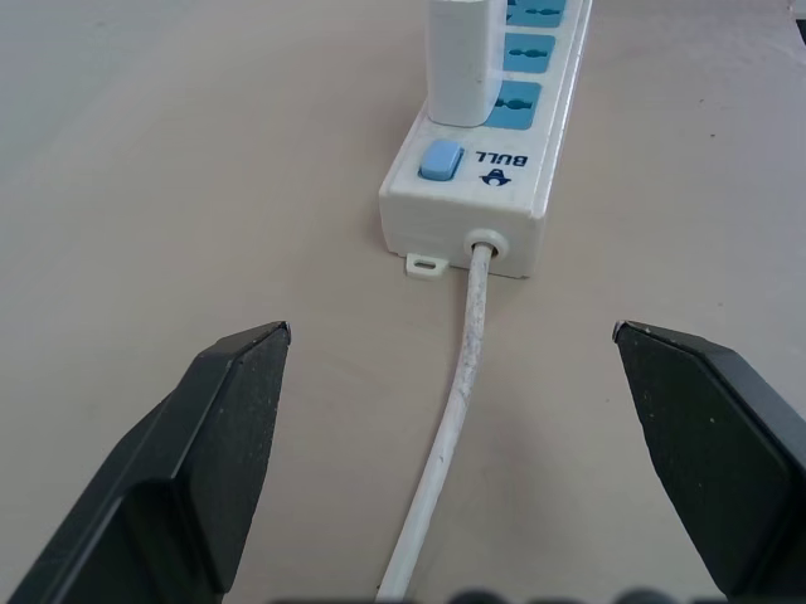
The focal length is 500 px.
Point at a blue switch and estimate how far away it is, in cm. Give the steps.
Position in the image: (440, 160)
Endpoints: (423, 155), (457, 166)
Size in pixels = √((457 − 423)² + (166 − 155)²) = 36 px
True size ≈ 1.2 cm
Depth = focal length × true size / size in pixels = 500 × 1.2 / 36 = 16.7 cm
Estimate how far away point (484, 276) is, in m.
0.169
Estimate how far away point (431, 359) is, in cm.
16.4
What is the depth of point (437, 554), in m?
0.125
